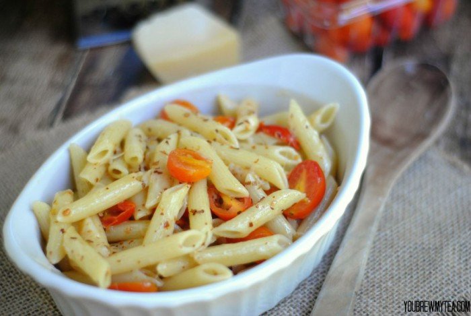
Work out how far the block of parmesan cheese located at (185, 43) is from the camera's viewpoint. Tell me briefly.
Roughly 0.563 meters.
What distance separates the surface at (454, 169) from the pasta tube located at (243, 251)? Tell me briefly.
0.170 meters or so.
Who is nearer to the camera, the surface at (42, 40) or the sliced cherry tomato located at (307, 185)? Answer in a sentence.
The nearer one is the sliced cherry tomato located at (307, 185).
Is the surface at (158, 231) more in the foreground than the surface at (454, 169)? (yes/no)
Yes
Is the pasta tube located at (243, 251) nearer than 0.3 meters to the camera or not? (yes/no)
No
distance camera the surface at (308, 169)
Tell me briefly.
Close to 0.410 meters.
